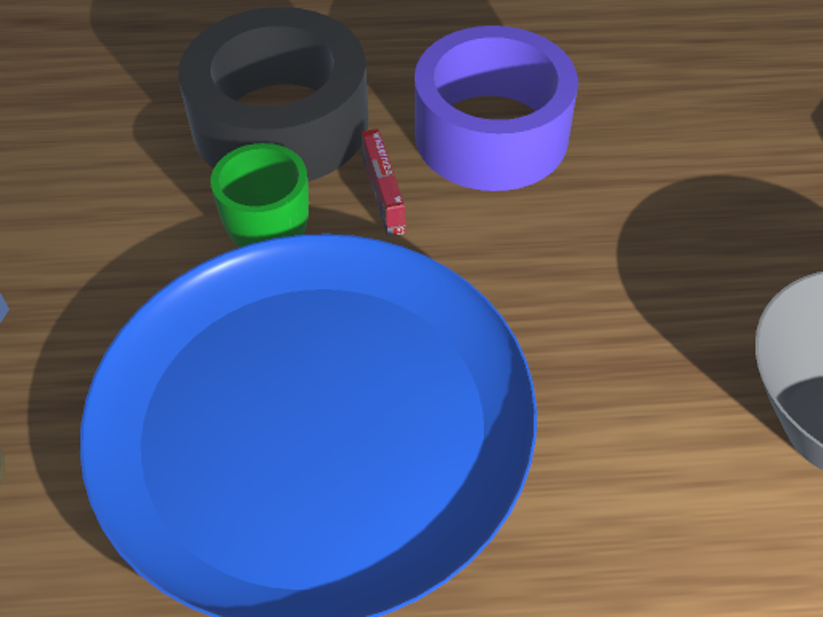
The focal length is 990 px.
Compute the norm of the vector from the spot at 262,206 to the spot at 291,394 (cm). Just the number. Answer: 11
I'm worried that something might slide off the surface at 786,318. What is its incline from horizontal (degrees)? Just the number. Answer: 64
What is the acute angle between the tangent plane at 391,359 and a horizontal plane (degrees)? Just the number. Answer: 0
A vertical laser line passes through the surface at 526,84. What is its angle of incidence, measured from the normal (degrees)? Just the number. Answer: 90
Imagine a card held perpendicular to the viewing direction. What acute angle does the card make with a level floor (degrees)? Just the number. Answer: 37
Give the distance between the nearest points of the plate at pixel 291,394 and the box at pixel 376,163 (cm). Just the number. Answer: 2
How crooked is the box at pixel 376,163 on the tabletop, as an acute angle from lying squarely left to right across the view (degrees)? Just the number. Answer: 76
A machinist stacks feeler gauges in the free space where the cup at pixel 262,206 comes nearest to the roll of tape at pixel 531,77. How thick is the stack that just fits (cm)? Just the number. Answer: 8
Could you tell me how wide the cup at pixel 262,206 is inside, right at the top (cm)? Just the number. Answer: 5
